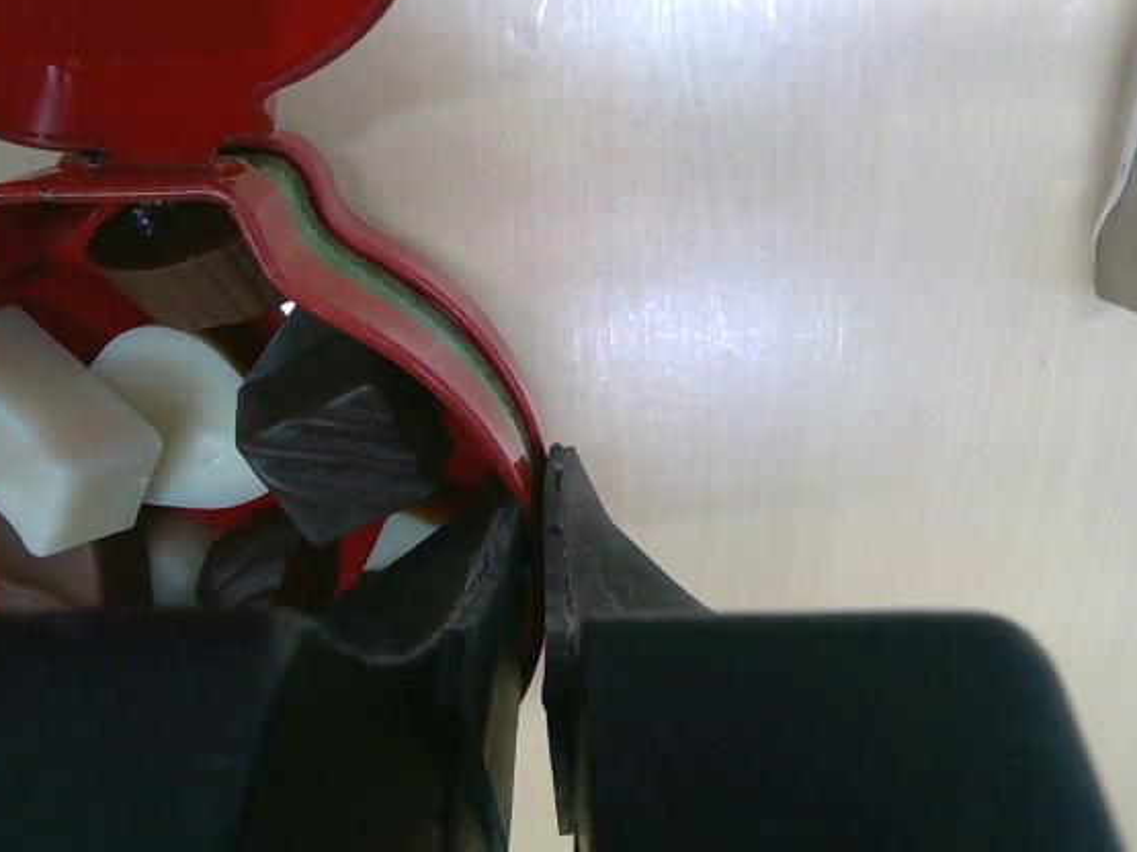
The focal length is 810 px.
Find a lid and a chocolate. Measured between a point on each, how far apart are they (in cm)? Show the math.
Lid: at (123, 13), depth ≈ 10.5 cm
Chocolate: at (339, 431), depth ≈ 11.8 cm
Gap in the image plane ≈ 6.1 cm
Depth gap = 11.8 - 10.5 = 1.3 cm
Total distance = √(gap in the image plane² + depth gap²) = √(6.1² + 1.3²) = 6.2 cm
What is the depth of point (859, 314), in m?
0.163
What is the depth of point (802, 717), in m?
0.031
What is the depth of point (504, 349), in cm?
15.2
